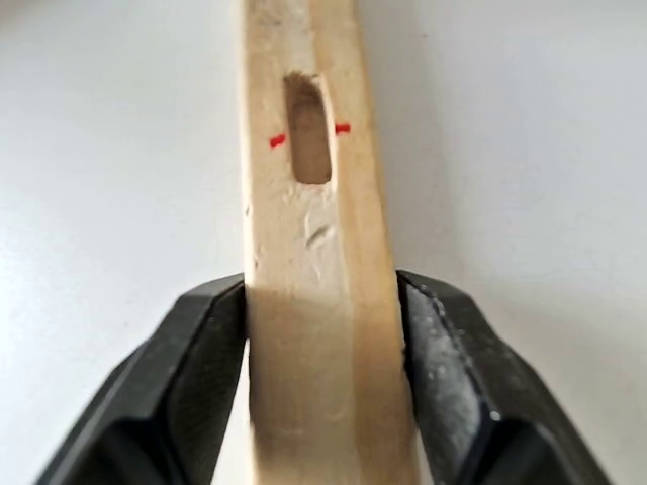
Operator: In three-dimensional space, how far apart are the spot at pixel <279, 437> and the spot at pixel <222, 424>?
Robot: around 1.4 centimeters
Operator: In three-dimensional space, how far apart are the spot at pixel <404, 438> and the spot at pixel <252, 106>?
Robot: around 9.8 centimeters
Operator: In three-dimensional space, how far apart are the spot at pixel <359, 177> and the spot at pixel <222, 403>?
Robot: around 6.8 centimeters
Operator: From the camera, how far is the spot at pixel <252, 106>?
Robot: around 9.1 centimeters
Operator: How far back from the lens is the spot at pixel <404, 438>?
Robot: around 7.2 centimeters
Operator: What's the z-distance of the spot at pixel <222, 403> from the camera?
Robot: around 7.3 centimeters
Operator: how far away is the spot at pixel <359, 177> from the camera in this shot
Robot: around 8.5 centimeters
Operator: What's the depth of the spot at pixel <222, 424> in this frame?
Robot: around 7.4 centimeters
